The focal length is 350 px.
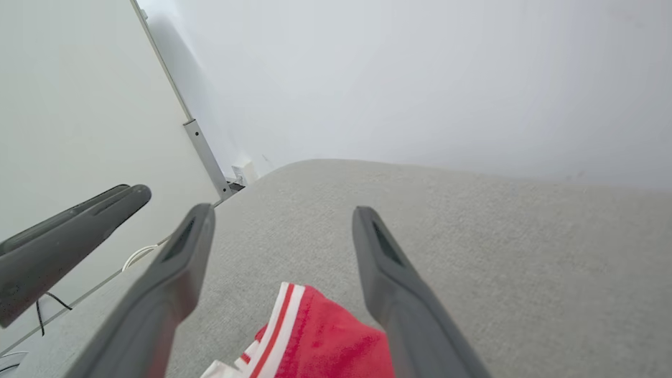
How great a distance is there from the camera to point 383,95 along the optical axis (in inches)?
28.41

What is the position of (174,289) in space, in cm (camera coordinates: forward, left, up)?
(7.5, 3.6, -2.3)

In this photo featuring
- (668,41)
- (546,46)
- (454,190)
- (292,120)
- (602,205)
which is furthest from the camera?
(292,120)

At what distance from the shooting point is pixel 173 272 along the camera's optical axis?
76mm

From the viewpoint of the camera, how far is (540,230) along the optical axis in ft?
0.802

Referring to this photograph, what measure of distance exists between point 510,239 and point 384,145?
0.568 metres

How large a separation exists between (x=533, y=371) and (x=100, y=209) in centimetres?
20.8

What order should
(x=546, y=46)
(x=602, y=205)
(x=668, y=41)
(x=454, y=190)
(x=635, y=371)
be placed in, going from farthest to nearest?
(x=546, y=46)
(x=668, y=41)
(x=454, y=190)
(x=602, y=205)
(x=635, y=371)

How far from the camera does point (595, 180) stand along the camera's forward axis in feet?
1.813

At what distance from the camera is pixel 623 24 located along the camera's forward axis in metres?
0.440

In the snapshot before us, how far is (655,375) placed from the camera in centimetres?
14.8

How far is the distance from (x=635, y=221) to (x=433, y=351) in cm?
22.2

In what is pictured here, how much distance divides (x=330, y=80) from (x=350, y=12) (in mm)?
161

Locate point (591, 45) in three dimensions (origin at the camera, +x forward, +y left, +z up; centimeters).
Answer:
(47.1, -31.1, 17.6)

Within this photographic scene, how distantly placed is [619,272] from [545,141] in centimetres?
42.8

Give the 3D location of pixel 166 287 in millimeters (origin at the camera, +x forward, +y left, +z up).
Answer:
(73, 37, -22)

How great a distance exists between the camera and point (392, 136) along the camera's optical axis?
30.30 inches

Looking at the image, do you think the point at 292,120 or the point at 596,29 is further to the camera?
the point at 292,120

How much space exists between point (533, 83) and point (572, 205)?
0.344 meters

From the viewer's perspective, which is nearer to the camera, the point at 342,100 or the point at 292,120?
the point at 342,100

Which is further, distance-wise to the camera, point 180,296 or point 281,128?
point 281,128

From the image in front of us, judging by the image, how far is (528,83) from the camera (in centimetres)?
54.3

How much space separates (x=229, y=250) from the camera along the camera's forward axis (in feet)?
1.284
